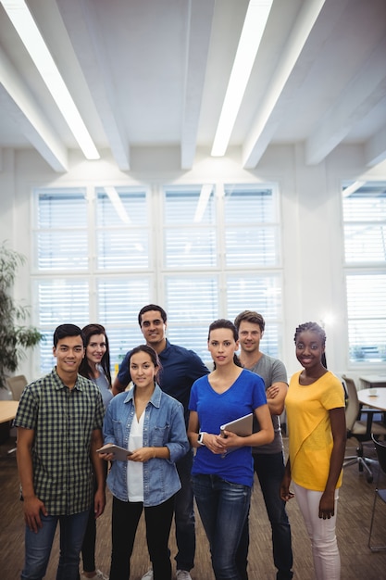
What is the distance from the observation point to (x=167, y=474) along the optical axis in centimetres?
229

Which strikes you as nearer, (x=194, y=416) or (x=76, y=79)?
(x=194, y=416)

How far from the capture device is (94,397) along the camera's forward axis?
229 cm

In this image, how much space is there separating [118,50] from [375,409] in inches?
178

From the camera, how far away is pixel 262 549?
332cm

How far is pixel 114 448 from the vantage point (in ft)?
6.94

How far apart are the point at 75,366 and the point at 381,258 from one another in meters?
6.57

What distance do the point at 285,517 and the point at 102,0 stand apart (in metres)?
4.05

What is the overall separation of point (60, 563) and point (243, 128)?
5918 millimetres

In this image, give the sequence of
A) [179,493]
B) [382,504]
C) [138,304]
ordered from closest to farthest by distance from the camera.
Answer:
[179,493] < [382,504] < [138,304]

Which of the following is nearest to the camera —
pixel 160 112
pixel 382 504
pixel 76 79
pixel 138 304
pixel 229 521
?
pixel 229 521

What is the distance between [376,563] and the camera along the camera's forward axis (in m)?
3.06

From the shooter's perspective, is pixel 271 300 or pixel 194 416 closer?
pixel 194 416

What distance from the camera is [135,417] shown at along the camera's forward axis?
2.30 metres

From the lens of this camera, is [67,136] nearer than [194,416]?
No

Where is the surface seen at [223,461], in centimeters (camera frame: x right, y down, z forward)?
(14, 79, 218)

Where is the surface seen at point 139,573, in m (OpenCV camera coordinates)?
(-0.34, 1.81, 3.02)

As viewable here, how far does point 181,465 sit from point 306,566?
3.54 feet

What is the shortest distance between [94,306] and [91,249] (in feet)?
2.93

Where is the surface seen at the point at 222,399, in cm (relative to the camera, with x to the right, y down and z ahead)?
(14, 51, 220)

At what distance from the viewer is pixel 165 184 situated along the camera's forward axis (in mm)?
7484

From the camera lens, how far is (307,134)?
717 centimetres

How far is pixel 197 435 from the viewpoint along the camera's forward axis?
90.1 inches
